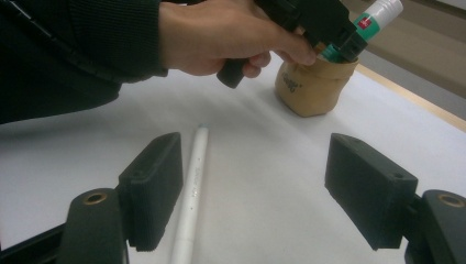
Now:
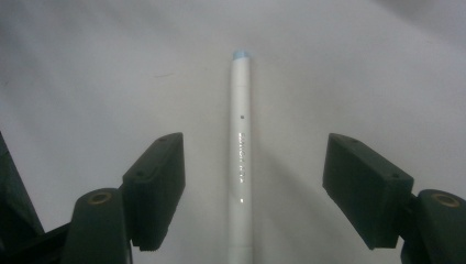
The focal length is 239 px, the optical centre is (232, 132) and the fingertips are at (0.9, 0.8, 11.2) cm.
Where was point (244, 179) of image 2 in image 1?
[195, 195]
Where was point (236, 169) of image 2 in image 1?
[190, 189]
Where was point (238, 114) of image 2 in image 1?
[196, 157]
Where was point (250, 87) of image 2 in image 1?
[206, 144]
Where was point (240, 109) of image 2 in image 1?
[198, 154]
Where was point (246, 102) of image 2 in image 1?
[203, 151]
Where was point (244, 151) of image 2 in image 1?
[197, 179]
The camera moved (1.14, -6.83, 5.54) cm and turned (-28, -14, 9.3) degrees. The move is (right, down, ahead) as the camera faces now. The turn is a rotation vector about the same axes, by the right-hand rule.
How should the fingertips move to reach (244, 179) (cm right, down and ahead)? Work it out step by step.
Same point in image 1: (195, 195)
Lens distortion: small
Without the rotation = (195, 195) rotated by (28, 14, -9.3) degrees = (256, 76)
Shift in y = 76 − 179 = -103 px
Pixels from centre = 76 − 132 = -56 px
Depth = (focal length × move down − pixels from centre × move ahead) / shift = (239 × (-6.83) − (-56) × 5.54) / (-103) = (-1632.37 − (-310.24)) / (-103) = -1322.13 / (-103) = 12.8 cm
Right of the camera = (x − centre x) × depth / focal length = (244 − 232) × 12.8 / 239 = 0.6 cm
Down from the camera = (y − centre y) × depth / focal length = (179 − 132) × 12.8 / 239 = 2.5 cm
Offset = (right, down, depth) − fingertips = (0.6, 2.5, 12.8) − (0.9, 0.8, 11.2) = (-0.3, 1.7, 1.6) cm
Between the fingers? no
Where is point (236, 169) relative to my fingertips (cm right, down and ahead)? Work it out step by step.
Same point in image 1: (190, 189)
Lens distortion: small
Without the rotation = (190, 189) rotated by (28, 14, -9.3) degrees = (250, 71)
Shift in y = 71 − 169 = -98 px
Pixels from centre = 71 − 132 = -61 px
Depth = (focal length × move down − pixels from centre × move ahead) / shift = (239 × (-6.83) − (-61) × 5.54) / (-98) = (-1632.37 − (-337.94)) / (-98) = -1294.43 / (-98) = 13.2 cm
Right of the camera = (x − centre x) × depth / focal length = (236 − 232) × 13.2 / 239 = 0.2 cm
Down from the camera = (y − centre y) × depth / focal length = (169 − 132) × 13.2 / 239 = 2.0 cm
Offset = (right, down, depth) − fingertips = (0.2, 2.0, 13.2) − (0.9, 0.8, 11.2) = (-0.7, 1.2, 2.0) cm
Between the fingers? no
